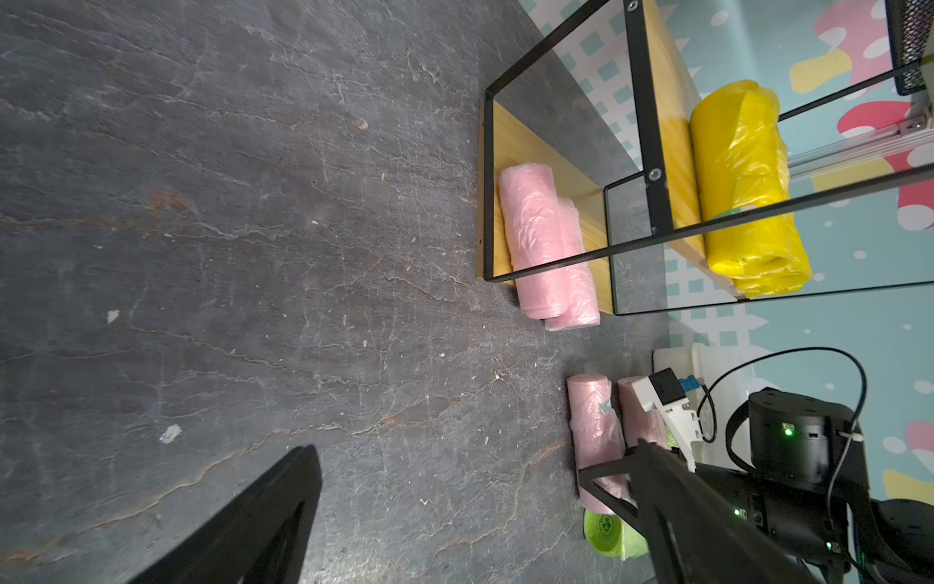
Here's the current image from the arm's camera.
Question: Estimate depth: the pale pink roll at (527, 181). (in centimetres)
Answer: It's about 32.5 centimetres away.

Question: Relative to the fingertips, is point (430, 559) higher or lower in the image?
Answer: Point (430, 559) is lower in the image.

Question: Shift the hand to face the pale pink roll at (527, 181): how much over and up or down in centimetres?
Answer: Jog 5.6 centimetres right and 2.6 centimetres up.

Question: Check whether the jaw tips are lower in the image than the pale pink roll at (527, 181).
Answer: Yes.

